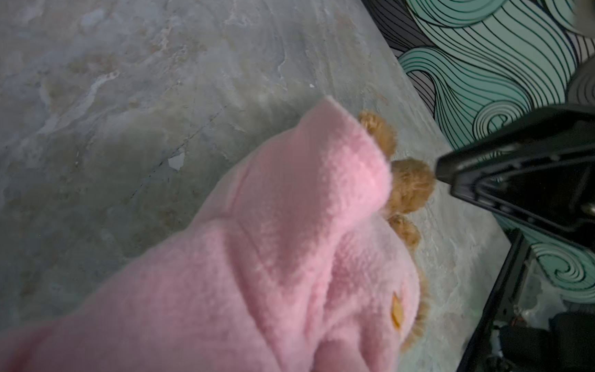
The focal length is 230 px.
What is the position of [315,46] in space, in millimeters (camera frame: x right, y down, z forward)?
(35, -246, 436)

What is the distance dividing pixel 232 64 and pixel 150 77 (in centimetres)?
10.8

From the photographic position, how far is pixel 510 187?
14.3cm

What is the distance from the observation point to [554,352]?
0.302 m

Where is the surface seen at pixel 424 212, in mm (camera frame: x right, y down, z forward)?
(229, 45, 413)

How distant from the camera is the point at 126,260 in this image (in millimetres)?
201

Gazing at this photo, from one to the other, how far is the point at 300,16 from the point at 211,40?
8.29 inches

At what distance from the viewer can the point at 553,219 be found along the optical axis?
0.136m

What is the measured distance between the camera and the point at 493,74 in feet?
1.677

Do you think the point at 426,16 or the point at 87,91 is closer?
the point at 87,91

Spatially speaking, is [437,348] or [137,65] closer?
[137,65]

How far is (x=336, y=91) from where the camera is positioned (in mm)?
416

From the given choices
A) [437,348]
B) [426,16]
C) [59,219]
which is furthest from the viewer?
[426,16]

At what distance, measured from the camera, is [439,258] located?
38.9cm

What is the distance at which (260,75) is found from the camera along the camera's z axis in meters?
0.346

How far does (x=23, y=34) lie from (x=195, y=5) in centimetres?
19.3

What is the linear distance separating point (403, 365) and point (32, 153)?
17.24 inches

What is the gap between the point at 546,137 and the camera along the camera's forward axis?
0.142m

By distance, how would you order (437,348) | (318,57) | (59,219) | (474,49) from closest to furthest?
(59,219) → (437,348) → (318,57) → (474,49)

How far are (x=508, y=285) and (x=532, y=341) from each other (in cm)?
14.9

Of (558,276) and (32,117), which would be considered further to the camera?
(558,276)

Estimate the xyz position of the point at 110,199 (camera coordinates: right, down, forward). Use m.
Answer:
(-0.170, 0.011, 0.211)

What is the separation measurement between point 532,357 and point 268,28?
604mm
